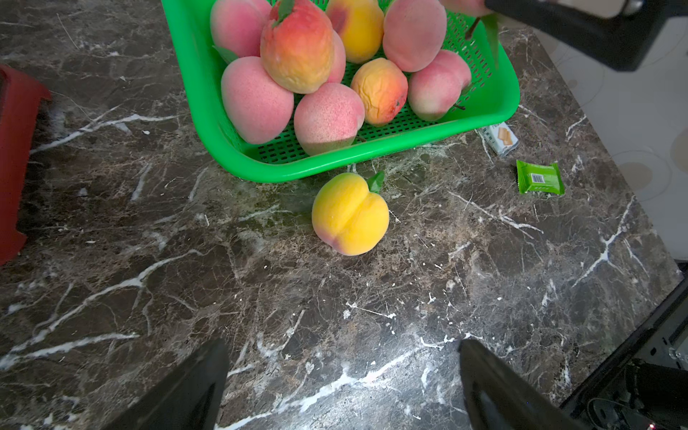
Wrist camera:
does the gripper need to shift left to line up with the orange-red peach at x=297, y=47
Return a boolean. Answer: true
Sideways distance, fingertips to the green snack packet? [inches] Answer: right 12.5 inches
Camera-to-yellow peach at x=349, y=209 range? [inches] Answer: 9.2 inches
What lateral offset separates the yellow peach at x=349, y=209 from the gripper's fingertips? [inches] Answer: right 0.3 inches
What is the depth gap between the gripper fingertips and the orange-red peach at x=297, y=47, along the approach direction only? [inches] Answer: 6.7 inches
Is the green snack packet still farther away than 30 inches along the line the tool tip is pointing? Return a boolean. Answer: false
